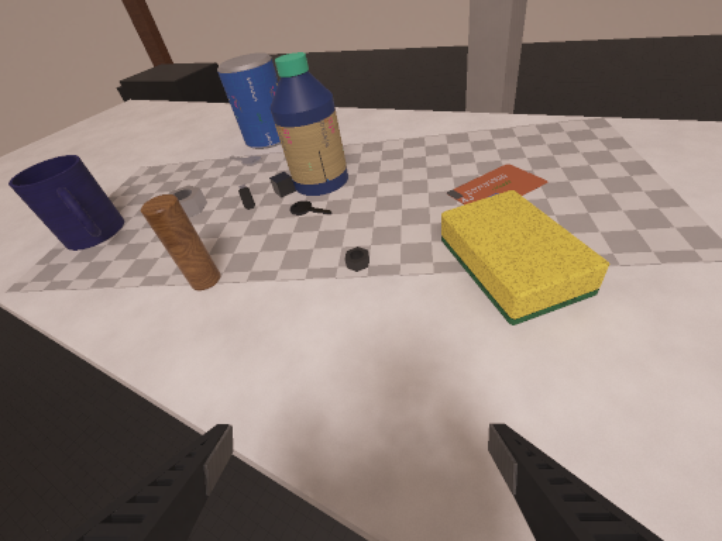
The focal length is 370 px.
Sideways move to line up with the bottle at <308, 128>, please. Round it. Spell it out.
two inches left
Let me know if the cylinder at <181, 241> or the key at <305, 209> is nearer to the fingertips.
the cylinder
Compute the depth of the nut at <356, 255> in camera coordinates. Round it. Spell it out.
thirteen inches
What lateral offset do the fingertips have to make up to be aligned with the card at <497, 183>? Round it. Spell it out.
six inches right
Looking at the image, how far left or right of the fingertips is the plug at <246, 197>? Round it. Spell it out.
five inches left
